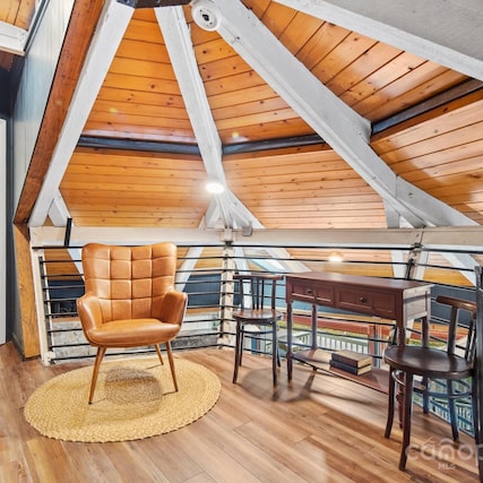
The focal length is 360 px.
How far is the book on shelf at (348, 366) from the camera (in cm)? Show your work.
Edges: (329, 364), (370, 369)
Actual span ≈ 27.1 cm
Span in pixels = √((370 - 329)² + (369 - 364)²) = 41 px
Depth = focal length × actual span / span in pixels = 360 × 27.1 / 41 = 238.0 cm
